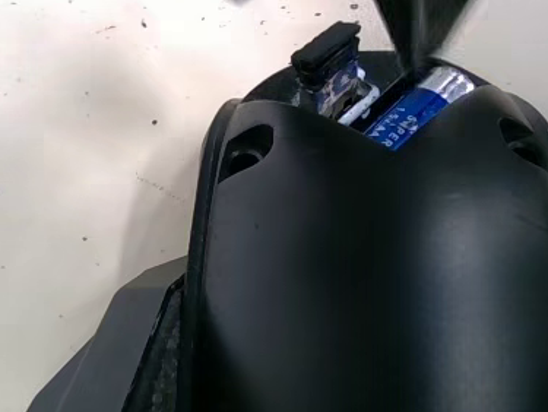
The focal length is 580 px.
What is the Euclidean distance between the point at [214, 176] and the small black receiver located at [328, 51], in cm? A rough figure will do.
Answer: around 3 cm
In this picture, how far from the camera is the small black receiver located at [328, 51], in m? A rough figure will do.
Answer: around 0.10 m
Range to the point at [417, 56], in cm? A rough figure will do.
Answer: around 9 cm
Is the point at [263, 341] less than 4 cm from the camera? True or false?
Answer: false
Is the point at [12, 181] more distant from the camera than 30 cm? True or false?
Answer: false
